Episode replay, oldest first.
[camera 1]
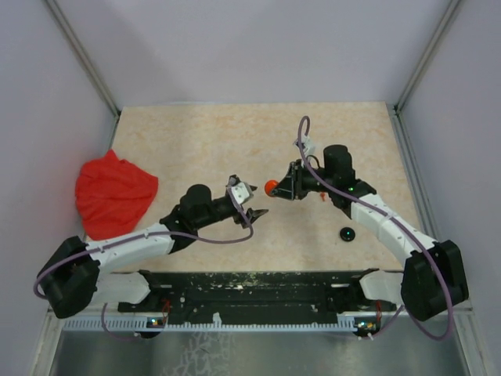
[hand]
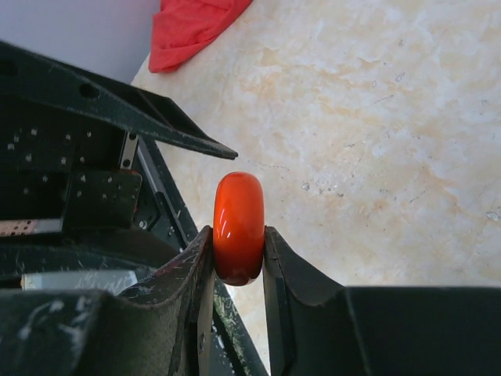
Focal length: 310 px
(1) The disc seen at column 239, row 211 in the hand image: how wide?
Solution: 0.02 m
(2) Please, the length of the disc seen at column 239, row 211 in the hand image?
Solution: 0.05 m
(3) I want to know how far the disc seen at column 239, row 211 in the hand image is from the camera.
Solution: 0.11 m
